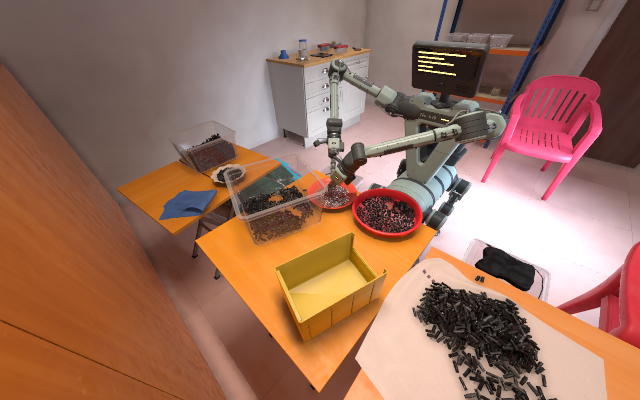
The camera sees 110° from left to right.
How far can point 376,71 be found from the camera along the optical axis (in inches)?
138.13

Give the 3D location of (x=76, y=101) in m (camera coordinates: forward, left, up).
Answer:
(1.586, 1.704, 0.689)

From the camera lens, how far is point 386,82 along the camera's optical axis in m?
3.485

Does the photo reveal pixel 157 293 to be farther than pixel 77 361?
Yes

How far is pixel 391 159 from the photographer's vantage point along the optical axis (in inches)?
98.38

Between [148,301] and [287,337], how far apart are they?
650 mm

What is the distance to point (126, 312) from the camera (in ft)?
1.947

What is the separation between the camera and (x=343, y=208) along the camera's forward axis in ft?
2.941

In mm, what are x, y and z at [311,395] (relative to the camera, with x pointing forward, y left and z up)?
(1006, 38, -867)

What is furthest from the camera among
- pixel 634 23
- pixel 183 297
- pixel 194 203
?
pixel 634 23

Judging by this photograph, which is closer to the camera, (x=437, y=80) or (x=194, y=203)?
(x=437, y=80)

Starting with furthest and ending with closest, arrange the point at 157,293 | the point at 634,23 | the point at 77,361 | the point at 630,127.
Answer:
the point at 630,127 → the point at 634,23 → the point at 157,293 → the point at 77,361

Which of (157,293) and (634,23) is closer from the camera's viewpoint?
(157,293)

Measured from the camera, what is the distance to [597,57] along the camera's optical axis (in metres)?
2.051

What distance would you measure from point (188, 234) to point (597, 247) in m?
2.919

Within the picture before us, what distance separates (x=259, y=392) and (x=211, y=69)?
2458mm

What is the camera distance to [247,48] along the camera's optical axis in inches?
88.83

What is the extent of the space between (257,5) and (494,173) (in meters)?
2.810

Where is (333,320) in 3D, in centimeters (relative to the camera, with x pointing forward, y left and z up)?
(54.9, -3.3, -29.2)

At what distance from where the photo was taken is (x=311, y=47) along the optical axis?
2.792m

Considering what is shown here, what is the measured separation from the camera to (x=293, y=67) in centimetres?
223.2

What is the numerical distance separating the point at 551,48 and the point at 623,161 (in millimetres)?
1327

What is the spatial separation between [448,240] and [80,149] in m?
2.808
